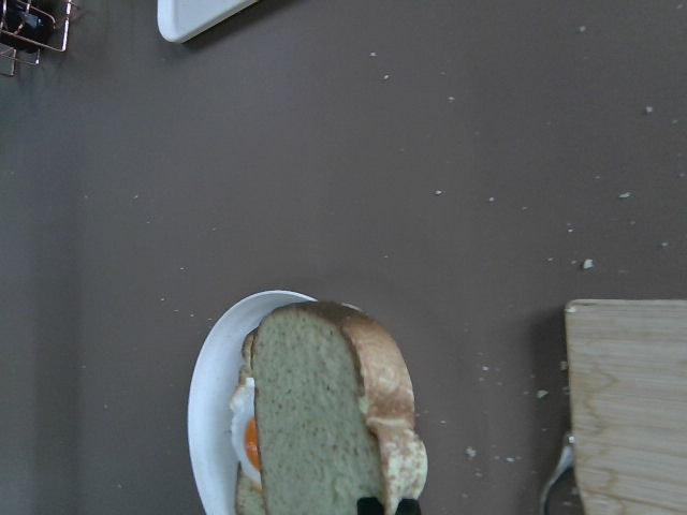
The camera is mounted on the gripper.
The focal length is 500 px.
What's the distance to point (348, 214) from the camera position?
33.3 cm
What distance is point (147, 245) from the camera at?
48.1 cm
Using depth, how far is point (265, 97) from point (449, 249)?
20.1 cm
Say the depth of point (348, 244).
33.2 cm
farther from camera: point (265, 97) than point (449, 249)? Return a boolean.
true
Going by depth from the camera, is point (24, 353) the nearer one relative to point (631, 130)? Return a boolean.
false
